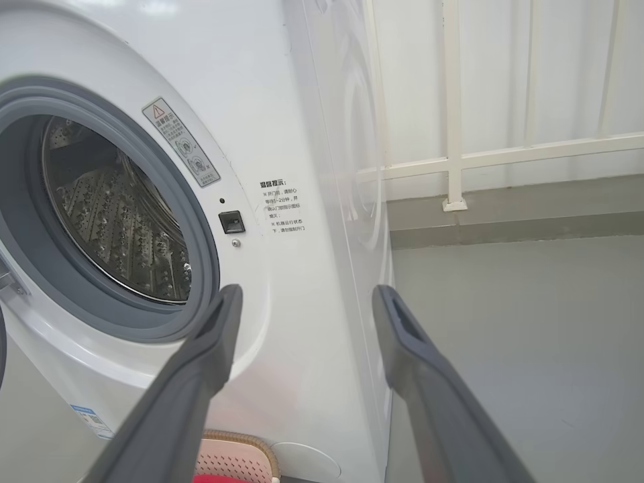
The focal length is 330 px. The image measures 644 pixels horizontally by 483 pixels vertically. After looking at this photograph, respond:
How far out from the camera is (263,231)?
10.51 inches

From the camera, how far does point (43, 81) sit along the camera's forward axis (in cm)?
26.2

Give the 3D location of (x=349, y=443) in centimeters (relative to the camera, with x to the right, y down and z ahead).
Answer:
(3.2, 23.6, 38.1)

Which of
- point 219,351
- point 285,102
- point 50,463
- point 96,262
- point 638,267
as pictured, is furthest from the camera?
point 638,267

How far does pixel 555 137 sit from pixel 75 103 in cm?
103.4

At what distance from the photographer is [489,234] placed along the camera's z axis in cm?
89.7

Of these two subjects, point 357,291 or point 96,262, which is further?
point 96,262

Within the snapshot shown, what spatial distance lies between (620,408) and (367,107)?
1.898 feet

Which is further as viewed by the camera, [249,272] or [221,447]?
[221,447]

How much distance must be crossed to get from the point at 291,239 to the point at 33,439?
0.82m

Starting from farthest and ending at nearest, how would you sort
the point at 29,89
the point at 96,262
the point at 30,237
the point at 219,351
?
the point at 96,262 > the point at 30,237 > the point at 29,89 > the point at 219,351

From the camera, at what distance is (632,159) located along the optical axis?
907mm

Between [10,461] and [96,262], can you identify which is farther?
[10,461]

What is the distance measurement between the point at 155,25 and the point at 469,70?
0.84 metres

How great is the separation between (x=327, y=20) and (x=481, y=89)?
73.2 cm

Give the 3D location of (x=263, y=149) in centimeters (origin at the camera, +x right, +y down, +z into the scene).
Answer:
(-4.1, -6.6, 23.3)

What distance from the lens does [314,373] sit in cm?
33.6

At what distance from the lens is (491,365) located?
60.4 cm

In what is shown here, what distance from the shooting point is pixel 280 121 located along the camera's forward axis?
0.22 metres

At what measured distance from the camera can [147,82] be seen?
0.796 feet

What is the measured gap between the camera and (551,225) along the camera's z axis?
0.86 metres

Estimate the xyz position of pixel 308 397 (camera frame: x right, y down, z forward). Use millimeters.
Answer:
(-14, 171, 356)

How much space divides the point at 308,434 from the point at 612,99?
1.01 metres
